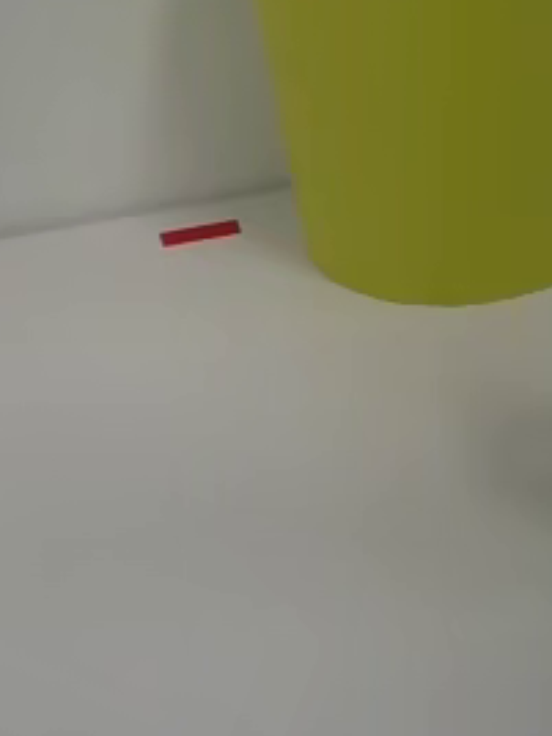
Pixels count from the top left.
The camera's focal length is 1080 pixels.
Where along the depth axis is pixel (x=361, y=468), counting from the camera in meters? The camera is 0.427m from pixel (x=361, y=468).
please estimate depth for pixel (x=344, y=149)
[meters] It's roughly 0.492m from the lens.
Say whether pixel (x=267, y=663) is located less than 0.2m from the camera that shot this. (yes/no) No.
